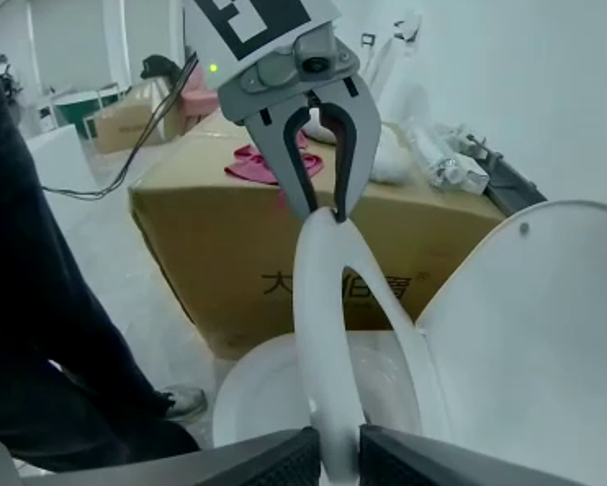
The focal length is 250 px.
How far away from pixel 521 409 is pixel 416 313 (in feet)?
1.301

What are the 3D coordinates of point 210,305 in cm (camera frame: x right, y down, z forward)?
(-22.6, 14.1, 56.9)

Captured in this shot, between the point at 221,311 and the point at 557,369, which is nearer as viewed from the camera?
the point at 557,369

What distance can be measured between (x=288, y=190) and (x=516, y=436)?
15.57 inches

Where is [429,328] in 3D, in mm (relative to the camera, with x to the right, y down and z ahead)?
(239, 156, 409)

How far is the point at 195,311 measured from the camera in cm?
58.5

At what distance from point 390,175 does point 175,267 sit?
0.451m

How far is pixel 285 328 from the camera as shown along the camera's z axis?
0.635 m

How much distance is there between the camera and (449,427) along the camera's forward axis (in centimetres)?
28.4

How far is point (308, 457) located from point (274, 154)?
0.626ft

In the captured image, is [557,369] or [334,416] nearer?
[334,416]

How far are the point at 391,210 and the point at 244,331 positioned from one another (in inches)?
19.41

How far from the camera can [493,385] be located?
24.6 cm

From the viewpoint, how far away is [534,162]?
17.30 inches

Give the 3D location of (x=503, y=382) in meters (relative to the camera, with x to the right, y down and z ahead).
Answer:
(0.271, 0.179, 0.232)

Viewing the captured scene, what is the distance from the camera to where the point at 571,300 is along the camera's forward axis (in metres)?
0.176

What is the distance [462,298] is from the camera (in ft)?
1.121

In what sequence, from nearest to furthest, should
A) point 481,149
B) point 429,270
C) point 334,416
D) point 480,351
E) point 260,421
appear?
1. point 334,416
2. point 480,351
3. point 260,421
4. point 429,270
5. point 481,149

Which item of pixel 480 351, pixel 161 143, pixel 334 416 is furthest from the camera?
pixel 161 143

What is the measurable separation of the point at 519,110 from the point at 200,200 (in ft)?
2.530

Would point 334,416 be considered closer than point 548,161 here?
Yes

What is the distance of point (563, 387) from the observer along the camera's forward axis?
0.152 m

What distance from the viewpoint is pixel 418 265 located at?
1.592ft
